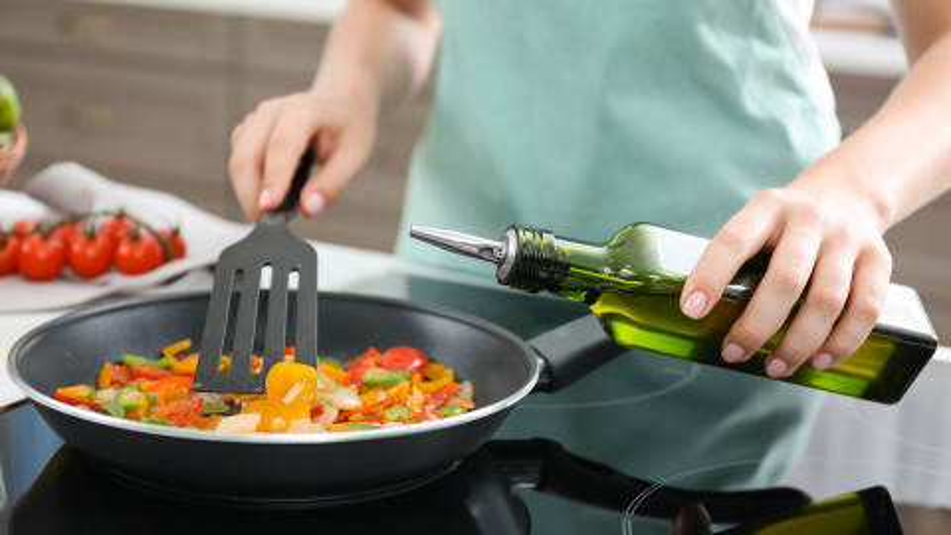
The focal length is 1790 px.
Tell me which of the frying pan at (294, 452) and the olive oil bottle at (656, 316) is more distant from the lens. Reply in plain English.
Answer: The olive oil bottle sits farther back.
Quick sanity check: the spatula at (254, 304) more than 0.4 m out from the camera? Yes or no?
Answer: Yes.
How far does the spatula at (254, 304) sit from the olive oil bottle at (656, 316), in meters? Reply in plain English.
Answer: About 0.232 m, straight-line.
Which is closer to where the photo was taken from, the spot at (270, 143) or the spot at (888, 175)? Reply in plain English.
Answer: the spot at (888, 175)
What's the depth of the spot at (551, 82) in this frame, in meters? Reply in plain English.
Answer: 1.404 m.
